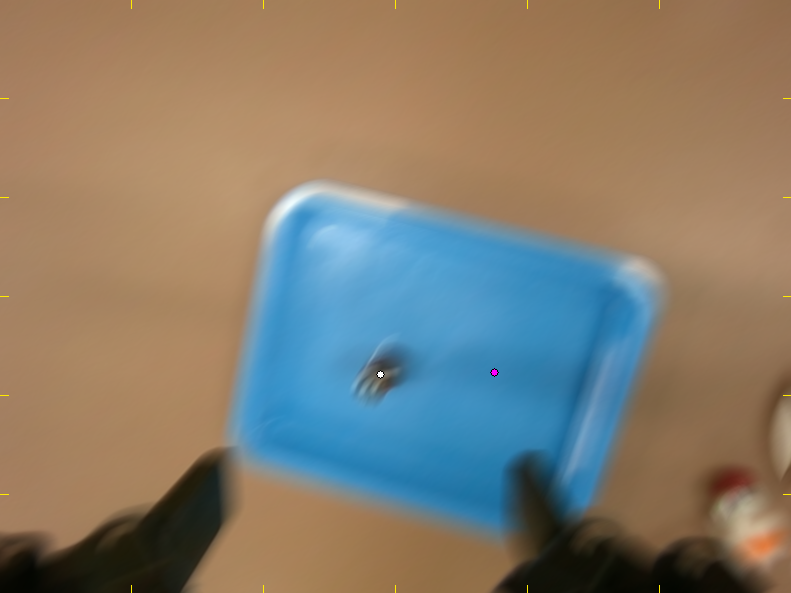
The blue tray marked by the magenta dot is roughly 33cm across.
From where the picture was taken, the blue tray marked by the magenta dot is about 44cm away.
